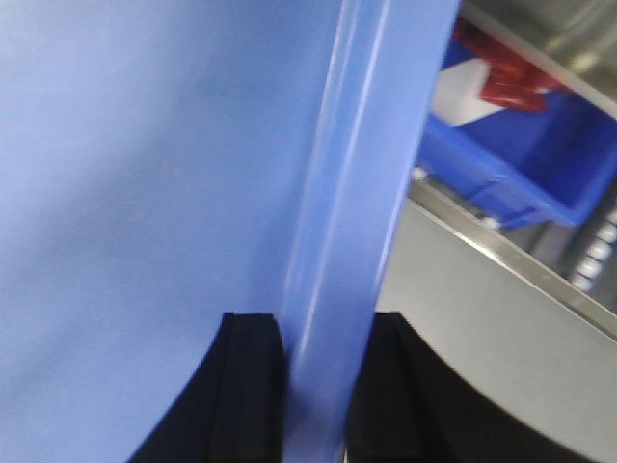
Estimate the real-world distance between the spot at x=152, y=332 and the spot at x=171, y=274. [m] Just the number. 0.020
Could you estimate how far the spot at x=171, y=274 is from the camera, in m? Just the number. 0.161
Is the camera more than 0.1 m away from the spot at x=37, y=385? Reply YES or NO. YES
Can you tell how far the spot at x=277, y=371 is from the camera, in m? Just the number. 0.094
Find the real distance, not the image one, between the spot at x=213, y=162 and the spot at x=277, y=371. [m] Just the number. 0.086
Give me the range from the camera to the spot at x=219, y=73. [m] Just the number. 0.158
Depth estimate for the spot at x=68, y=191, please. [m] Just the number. 0.160
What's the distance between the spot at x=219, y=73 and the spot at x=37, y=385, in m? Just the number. 0.118
